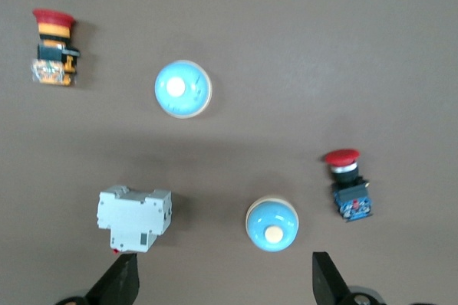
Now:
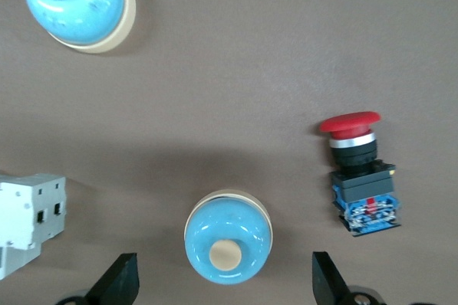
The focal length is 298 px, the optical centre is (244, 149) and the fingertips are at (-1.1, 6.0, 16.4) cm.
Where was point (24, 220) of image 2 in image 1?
[159, 218]
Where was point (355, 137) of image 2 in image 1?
[346, 166]
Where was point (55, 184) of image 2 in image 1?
[168, 196]
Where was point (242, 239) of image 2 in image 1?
[282, 225]
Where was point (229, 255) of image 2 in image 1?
[276, 234]
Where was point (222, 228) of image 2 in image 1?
[270, 219]
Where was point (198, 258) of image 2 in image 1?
[256, 236]
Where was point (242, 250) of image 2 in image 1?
[282, 231]
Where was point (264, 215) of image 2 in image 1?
[293, 211]
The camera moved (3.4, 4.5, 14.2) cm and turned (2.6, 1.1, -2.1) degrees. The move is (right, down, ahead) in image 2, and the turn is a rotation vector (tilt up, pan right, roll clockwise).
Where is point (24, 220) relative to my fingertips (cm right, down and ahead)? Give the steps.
Match in image 1: (159, 218)
Lens distortion: small
Corrected for the turn = (159, 218) rotated by (-2.6, -1.1, 2.1) degrees = (149, 230)
Parallax in x = 149 - 24 = 125 px
Pixels from centre = 149 - 244 = -95 px
Depth = (focal length * move right - pixels from centre * move ahead) / parallax = (298 * 3.4 - (-95) * 14.2) / 125 = (1013.2 - (-1349)) / 125 = 2362.2 / 125 = 18.9 cm
Right of the camera = (x - centre x) * depth / focal length = (24 - 244) * 18.9 / 298 = -14.0 cm
Down from the camera = (y - centre y) * depth / focal length = (220 - 149) * 18.9 / 298 = 4.5 cm
From the fingertips = (right, down, depth) - fingertips = (-14.0, 4.5, 18.9) - (-1.1, 6.0, 16.4) = (-12.9, -1.5, 2.5) cm
Between the fingers? no
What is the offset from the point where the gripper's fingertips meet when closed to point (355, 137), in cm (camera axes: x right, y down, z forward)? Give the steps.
Match in image 1: (346, 166)
Lens distortion: small
Corrected for the turn = (346, 166) rotated by (-2.6, -1.1, 2.1) degrees = (339, 183)
Parallax in y = 183 - 137 = 46 px
Pixels from centre = 183 - 149 = 34 px
Depth = (focal length * move down - pixels from centre * move ahead) / parallax = (298 * 4.5 - 34 * 14.2) / 46 = (1341 - 482.8) / 46 = 858.2 / 46 = 18.7 cm
Right of the camera = (x - centre x) * depth / focal length = (355 - 244) * 18.7 / 298 = 7.0 cm
Down from the camera = (y - centre y) * depth / focal length = (137 - 149) * 18.7 / 298 = -0.8 cm
From the fingertips = (right, down, depth) - fingertips = (7.0, -0.8, 18.7) - (-1.1, 6.0, 16.4) = (8.1, -6.8, 2.3) cm
Between the fingers? no
